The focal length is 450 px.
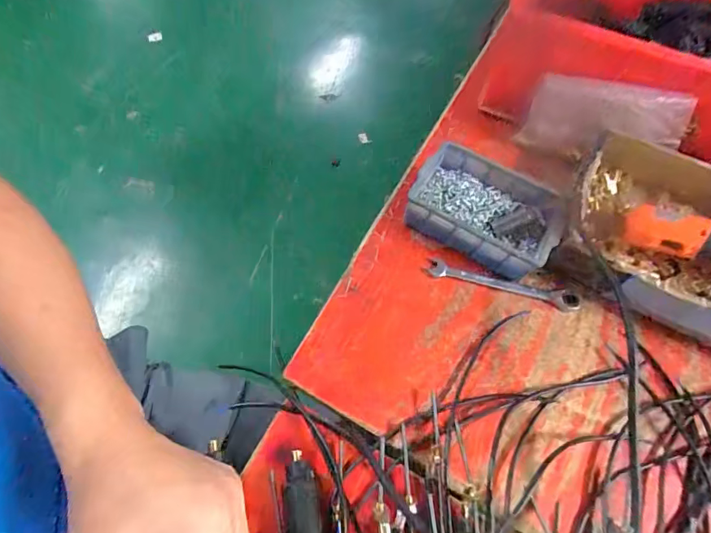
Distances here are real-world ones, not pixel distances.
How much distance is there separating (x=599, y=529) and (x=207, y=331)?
3.770ft

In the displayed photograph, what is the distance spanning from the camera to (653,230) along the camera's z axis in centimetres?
47.5

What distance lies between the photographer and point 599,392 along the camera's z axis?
1.428 feet

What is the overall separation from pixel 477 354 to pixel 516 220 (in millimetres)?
144

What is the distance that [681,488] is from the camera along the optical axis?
1.308ft

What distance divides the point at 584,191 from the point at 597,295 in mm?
106

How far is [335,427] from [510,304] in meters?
0.212

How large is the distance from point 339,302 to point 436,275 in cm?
10.6

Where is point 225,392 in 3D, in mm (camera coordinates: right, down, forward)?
(-132, 126, 449)

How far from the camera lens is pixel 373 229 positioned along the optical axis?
0.494 meters

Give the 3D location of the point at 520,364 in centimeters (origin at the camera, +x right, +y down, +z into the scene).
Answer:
(15.3, 9.0, 43.8)

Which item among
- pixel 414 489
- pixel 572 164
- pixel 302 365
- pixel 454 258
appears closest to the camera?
pixel 414 489

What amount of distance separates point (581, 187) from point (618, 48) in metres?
0.139

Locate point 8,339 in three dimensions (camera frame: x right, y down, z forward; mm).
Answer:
(-226, 47, 276)

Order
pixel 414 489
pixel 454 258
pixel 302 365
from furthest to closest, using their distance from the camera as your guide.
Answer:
pixel 454 258
pixel 302 365
pixel 414 489

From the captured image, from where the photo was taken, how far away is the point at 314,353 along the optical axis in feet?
1.392

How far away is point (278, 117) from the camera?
1435mm

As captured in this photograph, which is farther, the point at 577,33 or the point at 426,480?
the point at 577,33

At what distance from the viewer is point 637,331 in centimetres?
46.4

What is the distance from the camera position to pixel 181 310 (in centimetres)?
134.8

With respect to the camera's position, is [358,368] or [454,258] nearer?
[358,368]

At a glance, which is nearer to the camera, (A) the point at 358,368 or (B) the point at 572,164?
(A) the point at 358,368

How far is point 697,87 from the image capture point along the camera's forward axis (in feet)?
1.543
